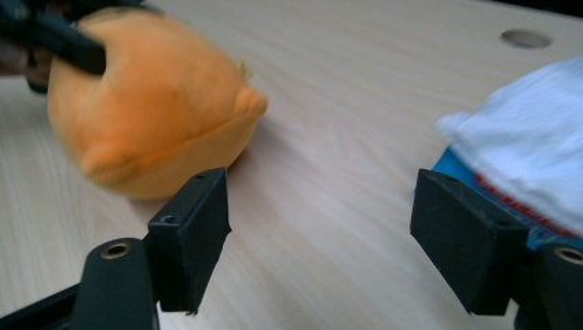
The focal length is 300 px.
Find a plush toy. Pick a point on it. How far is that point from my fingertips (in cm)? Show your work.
Where the fingertips would meet: at (314, 182), depth ~ 11.2 cm
Plush toy: at (154, 120), depth ~ 16.5 cm
Ahead = object depth - fingertip depth = 16.5 - 11.2 = 5.3 cm
Right of the fingertips ~ -8.4 cm
Down from the fingertips ~ -3.1 cm
Total distance = sqrt(ahead**2 + right**2 + down**2) = sqrt(5.3**2 + (-8.4)**2 + (-3.1)**2) = 10.4 cm
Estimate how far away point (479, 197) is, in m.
0.077
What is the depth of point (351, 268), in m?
0.171
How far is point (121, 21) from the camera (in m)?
0.172
